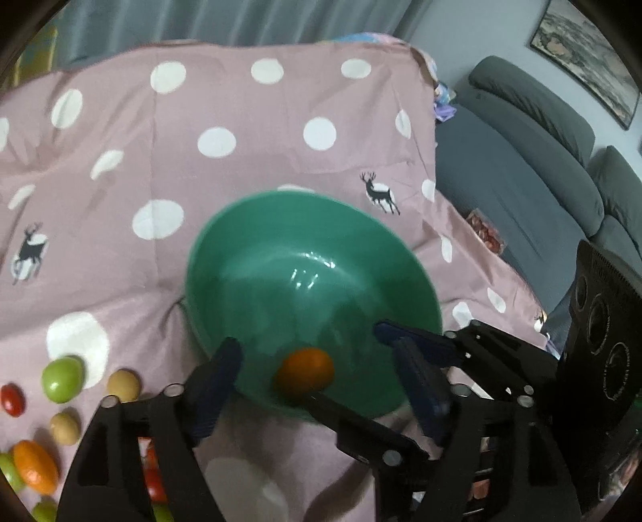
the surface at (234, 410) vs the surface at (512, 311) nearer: The surface at (234, 410).
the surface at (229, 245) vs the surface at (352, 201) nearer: The surface at (229, 245).
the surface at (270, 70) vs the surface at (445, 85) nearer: The surface at (270, 70).
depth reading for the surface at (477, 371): 10.9 centimetres.
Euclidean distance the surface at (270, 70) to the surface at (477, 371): 56.2 centimetres.
